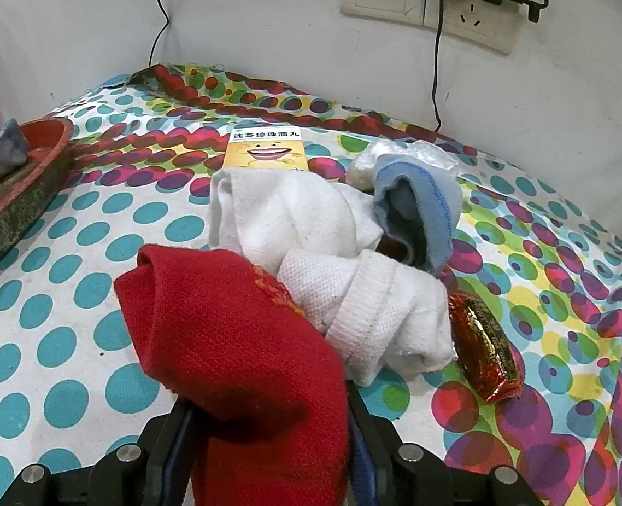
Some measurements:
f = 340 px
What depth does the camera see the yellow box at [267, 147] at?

208 mm or so.

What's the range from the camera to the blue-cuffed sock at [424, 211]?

The camera is 135 mm from the blue-cuffed sock at [424, 211].

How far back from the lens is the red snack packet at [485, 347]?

About 123 mm.

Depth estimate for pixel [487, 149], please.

Estimated at 299 mm.

